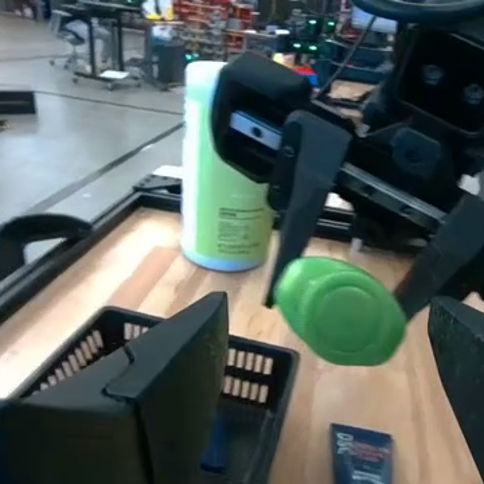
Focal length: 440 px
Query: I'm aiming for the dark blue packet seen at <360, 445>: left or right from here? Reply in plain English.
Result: The side of the gripper that the dark blue packet seen at <360, 445> is on is the right.
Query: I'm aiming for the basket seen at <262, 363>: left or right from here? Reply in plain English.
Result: The side of the gripper that the basket seen at <262, 363> is on is the left.
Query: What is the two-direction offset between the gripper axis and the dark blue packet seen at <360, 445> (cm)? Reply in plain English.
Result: Aligning the claw with the dark blue packet seen at <360, 445> in the tool frame takes 3.8 cm to the right and 17.9 cm down.
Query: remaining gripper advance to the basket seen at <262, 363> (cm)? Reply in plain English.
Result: Along where the gripper points, the separation between its tips and the basket seen at <262, 363> is 17.5 cm.
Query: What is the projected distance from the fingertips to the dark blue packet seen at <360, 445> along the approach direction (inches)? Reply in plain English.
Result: Projected onto the approach axis, the distance from the fingertips to the dark blue packet seen at <360, 445> comes to 5.5 in.
